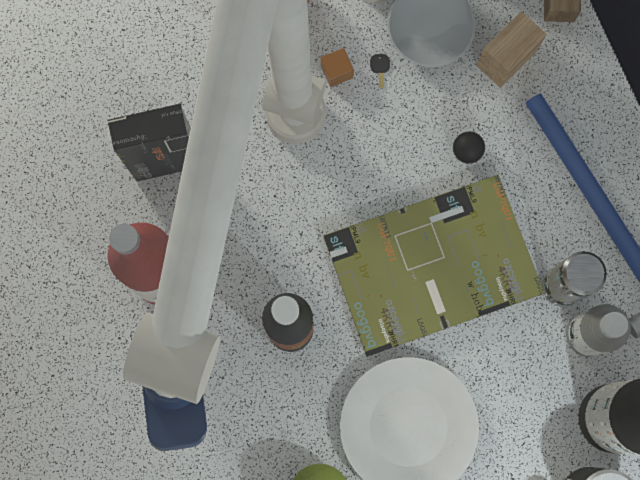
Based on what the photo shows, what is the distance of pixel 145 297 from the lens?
1377 mm

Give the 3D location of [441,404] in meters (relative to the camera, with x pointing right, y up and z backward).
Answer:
(0.155, -0.211, -1.435)

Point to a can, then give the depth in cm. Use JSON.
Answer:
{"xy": [574, 279], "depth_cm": 133.2}

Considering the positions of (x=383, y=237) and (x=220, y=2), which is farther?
(x=383, y=237)

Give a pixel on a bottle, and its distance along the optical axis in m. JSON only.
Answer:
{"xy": [598, 330], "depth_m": 1.340}

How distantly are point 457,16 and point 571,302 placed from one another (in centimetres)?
41.8

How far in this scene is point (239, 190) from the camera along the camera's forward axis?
4.878 ft

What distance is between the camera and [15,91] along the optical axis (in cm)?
151.0

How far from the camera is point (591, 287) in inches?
52.37

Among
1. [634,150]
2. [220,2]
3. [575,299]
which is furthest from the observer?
[634,150]

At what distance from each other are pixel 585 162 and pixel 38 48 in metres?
0.749

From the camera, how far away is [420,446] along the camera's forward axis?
1427 mm

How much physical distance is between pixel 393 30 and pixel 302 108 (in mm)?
209

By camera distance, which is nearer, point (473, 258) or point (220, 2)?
point (220, 2)

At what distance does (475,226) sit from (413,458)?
30.9 centimetres

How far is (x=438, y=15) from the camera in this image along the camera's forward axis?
152.4 centimetres

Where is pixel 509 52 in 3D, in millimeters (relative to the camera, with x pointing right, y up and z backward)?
(244, 242, -1447)

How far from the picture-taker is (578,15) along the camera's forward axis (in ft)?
4.921

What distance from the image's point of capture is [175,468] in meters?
1.426
